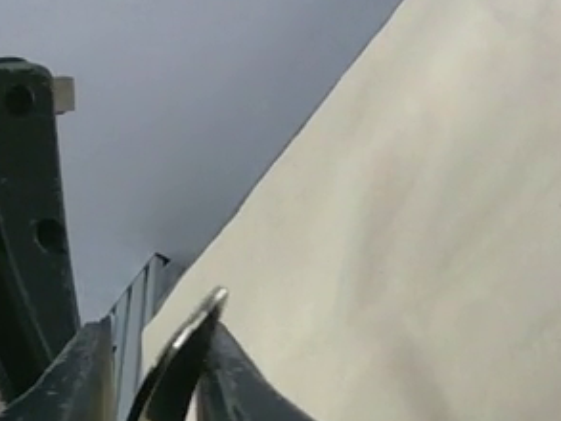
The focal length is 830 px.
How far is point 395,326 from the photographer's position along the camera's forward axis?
375 millimetres

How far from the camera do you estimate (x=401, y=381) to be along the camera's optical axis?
0.350 metres

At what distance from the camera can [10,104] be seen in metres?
0.188

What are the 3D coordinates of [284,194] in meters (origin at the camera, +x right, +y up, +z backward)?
(0.000, 0.011, -0.565)

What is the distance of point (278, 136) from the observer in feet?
2.365

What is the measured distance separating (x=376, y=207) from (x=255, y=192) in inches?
6.96

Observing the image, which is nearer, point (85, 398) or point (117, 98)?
point (85, 398)

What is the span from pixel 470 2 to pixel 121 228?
39.6 centimetres

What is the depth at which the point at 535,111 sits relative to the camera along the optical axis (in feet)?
1.228

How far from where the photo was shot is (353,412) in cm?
36.5

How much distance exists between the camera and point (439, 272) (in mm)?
369

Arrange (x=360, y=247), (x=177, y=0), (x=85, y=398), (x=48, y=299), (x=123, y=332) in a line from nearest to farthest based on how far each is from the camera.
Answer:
(x=85, y=398) → (x=48, y=299) → (x=360, y=247) → (x=177, y=0) → (x=123, y=332)

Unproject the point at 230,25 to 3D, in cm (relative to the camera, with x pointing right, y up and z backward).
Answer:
(-4.2, 14.7, -67.0)

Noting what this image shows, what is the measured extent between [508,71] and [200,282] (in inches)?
11.32

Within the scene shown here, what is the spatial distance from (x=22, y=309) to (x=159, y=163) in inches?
21.97

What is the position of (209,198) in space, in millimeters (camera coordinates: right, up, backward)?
(-66, 11, -745)

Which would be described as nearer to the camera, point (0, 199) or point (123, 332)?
point (0, 199)

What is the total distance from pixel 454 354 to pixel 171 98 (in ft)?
1.396

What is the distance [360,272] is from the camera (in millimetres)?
425

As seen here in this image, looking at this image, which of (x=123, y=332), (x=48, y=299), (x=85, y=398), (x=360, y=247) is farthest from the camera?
(x=123, y=332)

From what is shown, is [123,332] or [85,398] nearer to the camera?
[85,398]

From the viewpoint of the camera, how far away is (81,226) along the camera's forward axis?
75.2 cm

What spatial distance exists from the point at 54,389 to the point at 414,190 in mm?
335
